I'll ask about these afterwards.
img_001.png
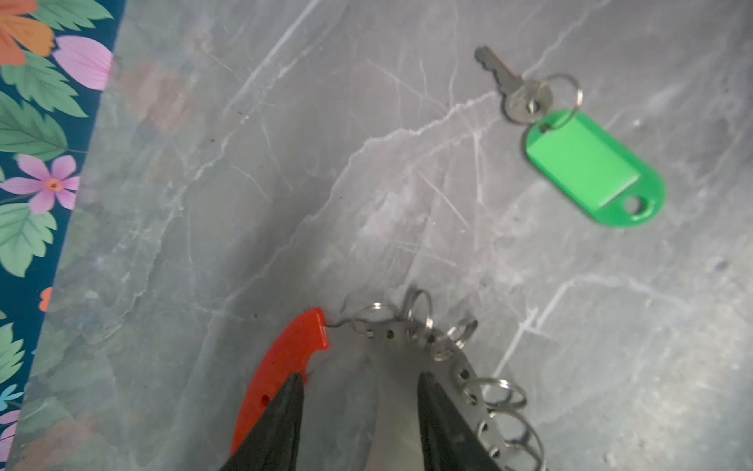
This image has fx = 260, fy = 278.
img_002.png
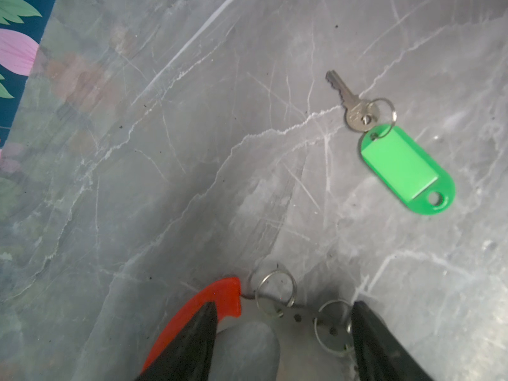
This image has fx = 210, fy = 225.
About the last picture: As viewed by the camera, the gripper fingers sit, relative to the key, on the left.
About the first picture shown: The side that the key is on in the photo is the right.
